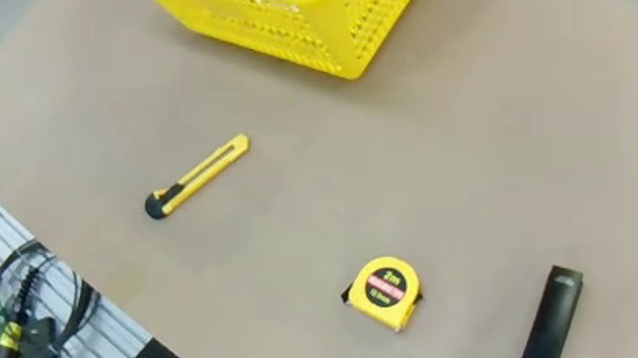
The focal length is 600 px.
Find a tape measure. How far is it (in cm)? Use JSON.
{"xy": [385, 291], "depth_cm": 53.4}
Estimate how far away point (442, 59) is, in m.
0.633
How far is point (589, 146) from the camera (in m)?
0.542
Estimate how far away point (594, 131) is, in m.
0.546
